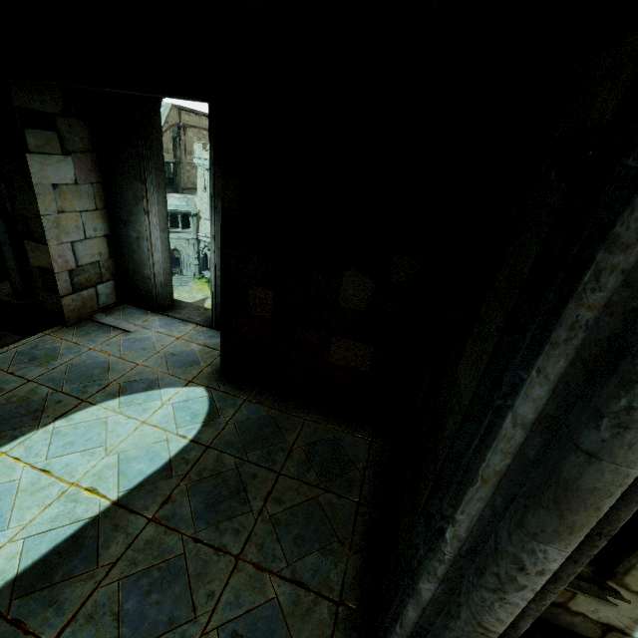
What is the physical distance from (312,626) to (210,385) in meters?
3.18

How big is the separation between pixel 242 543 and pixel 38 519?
6.18 feet

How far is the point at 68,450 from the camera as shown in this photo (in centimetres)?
359

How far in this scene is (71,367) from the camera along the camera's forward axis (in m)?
4.81

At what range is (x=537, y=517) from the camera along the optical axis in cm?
93

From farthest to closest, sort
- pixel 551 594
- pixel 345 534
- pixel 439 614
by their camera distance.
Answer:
pixel 345 534
pixel 439 614
pixel 551 594

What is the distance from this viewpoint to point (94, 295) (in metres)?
6.05

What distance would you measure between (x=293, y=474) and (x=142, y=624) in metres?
1.75

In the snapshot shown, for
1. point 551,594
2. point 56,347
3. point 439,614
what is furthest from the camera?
point 56,347

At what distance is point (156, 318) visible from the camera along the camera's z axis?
6430 millimetres

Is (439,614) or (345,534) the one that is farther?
(345,534)

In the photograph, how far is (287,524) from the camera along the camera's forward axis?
320 centimetres

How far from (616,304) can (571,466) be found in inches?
17.0

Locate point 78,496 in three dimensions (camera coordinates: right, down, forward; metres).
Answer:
(-2.38, 1.76, 3.16)

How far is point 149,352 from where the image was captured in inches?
213

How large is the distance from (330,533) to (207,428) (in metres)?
1.97

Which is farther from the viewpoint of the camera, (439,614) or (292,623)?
(292,623)

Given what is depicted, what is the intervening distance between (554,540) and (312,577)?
2609 mm

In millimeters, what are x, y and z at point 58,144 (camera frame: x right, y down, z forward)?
(-3949, -2650, 4832)

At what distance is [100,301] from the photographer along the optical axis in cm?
621

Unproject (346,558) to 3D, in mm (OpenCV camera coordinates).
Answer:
(257, 2252, 2996)

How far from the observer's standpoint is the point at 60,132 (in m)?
4.82

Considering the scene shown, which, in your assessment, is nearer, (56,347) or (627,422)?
(627,422)
